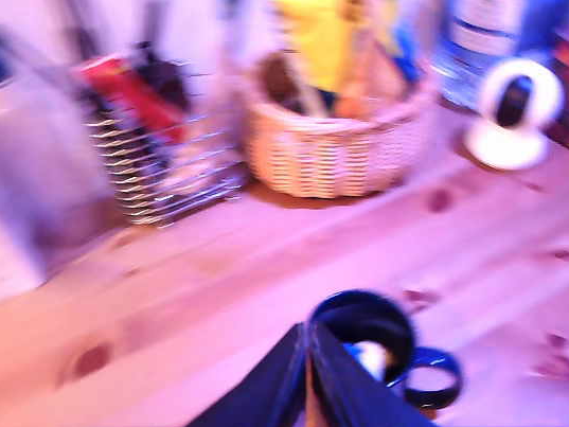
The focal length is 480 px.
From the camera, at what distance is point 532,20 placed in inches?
22.88

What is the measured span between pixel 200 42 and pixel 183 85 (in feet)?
0.426

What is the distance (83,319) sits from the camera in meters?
0.472

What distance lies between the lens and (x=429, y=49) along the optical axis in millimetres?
706

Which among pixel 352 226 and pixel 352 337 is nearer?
pixel 352 337

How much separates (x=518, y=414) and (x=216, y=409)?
38.1 centimetres

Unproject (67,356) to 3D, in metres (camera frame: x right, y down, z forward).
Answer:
(-0.201, 0.133, 0.444)

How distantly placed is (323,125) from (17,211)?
1.059 ft

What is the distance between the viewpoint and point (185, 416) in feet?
1.312

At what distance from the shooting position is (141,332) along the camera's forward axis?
18.03 inches

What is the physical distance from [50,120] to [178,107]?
0.140 meters

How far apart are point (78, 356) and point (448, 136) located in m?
0.499

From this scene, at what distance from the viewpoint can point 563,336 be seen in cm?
42.9

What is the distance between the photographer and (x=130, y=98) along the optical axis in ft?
1.395

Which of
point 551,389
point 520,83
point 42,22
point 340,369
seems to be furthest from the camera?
point 520,83

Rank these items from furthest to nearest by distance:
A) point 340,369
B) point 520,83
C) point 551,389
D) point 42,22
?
point 520,83 → point 42,22 → point 551,389 → point 340,369

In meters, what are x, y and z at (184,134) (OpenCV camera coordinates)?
(-0.099, -0.079, 0.480)

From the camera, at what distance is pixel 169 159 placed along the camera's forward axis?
0.503 m

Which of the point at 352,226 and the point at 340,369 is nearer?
the point at 340,369

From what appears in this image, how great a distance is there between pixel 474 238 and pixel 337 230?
0.470ft

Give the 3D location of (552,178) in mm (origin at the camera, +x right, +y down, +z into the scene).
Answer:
(310, -40, 563)

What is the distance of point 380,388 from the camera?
92 mm

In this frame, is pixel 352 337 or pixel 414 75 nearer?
pixel 352 337
